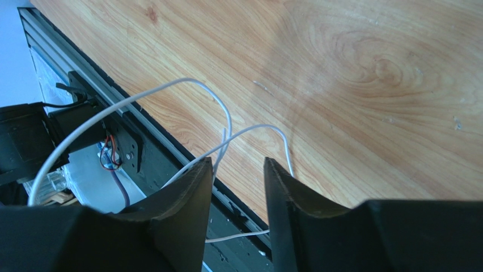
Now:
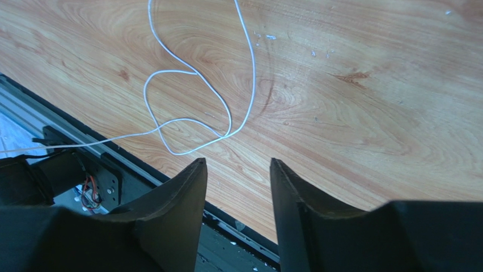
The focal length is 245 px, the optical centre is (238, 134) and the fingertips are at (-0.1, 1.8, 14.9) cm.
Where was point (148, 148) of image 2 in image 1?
[173, 116]
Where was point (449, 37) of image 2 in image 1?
out of view
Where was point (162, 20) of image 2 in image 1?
out of view
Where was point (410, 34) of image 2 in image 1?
out of view
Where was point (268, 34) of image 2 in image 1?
out of view
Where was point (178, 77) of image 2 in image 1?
[222, 22]
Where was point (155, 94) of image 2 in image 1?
[187, 46]
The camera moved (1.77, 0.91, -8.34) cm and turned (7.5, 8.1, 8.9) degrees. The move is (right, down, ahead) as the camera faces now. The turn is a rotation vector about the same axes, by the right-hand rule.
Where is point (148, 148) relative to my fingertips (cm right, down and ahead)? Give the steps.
In image 1: (173, 116)
Lens distortion: small
Corrected for the turn = (173, 116) rotated by (-7.5, -8.1, -8.9) degrees = (135, 162)
Shift in y = 162 - 148 = 14 px
Pixels from centre = 162 - 134 = 28 px
Depth = (focal length * move down - pixels from centre * move ahead) / shift = (245 * 0.91 - 28 * (-8.34)) / 14 = (222.95 - (-233.52)) / 14 = 456.47 / 14 = 32.6 cm
Right of the camera = (x - centre x) * depth / focal length = (148 - 238) * 32.6 / 245 = -12.0 cm
Down from the camera = (y - centre y) * depth / focal length = (148 - 134) * 32.6 / 245 = 1.9 cm
From the fingertips = (right, down, depth) - fingertips = (-12.0, 1.9, 32.6) - (-0.1, 1.8, 14.9) = (-11.9, 0.1, 17.7) cm
Between the fingers? no
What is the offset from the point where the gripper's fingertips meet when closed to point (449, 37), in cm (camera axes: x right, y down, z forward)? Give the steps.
In image 1: out of view, so can't triangulate
Estimated depth: about 15.2 cm
Right of the camera = (x - centre x) * depth / focal length = (449 - 238) * 15.2 / 245 = 13.1 cm
Down from the camera = (y - centre y) * depth / focal length = (37 - 134) * 15.2 / 245 = -6.0 cm
From the fingertips = (right, down, depth) - fingertips = (13.1, -6.0, 15.2) - (-0.1, 1.8, 14.9) = (13.2, -7.8, 0.3) cm
Between the fingers? no
